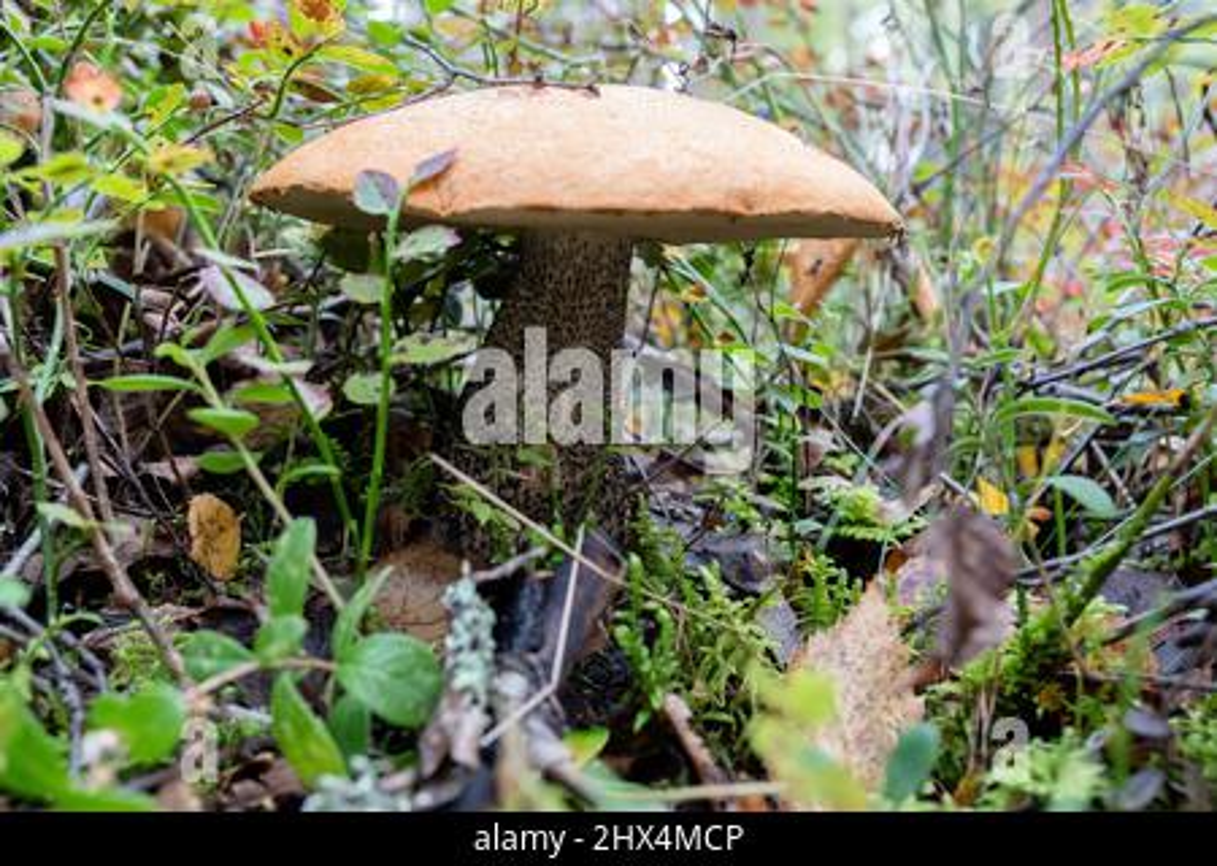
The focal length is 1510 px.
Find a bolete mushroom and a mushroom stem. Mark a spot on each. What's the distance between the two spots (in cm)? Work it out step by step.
Bolete mushroom: pixel (582, 209), depth ≈ 32.3 cm
Mushroom stem: pixel (566, 320), depth ≈ 41.8 cm
Difference across the image ≈ 1.8 cm
Depth difference = 41.8 - 32.3 = 9.5 cm
Distance = √(difference across the image² + depth difference²) = √(1.8² + 9.5²) = 9.7 cm
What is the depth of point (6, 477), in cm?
38.8
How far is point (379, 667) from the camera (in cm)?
29.1
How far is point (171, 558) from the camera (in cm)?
39.4
